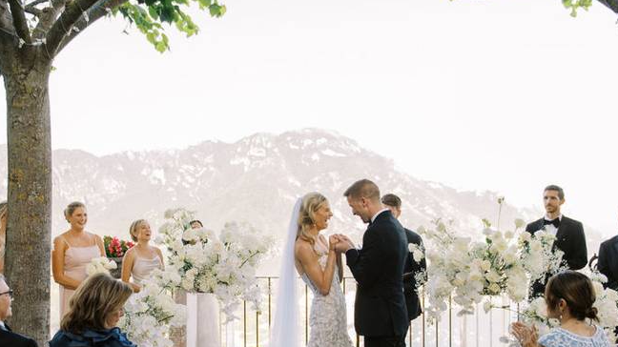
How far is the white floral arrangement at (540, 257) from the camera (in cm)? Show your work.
Edges: (543, 230), (543, 285)
Physical span ≈ 34.2 cm
Apparent span = 285 - 230 = 55 px
Focal length ≈ 720 px
Distance = focal length · physical span / apparent span = 720 · 34.2 / 55 = 447.7 cm
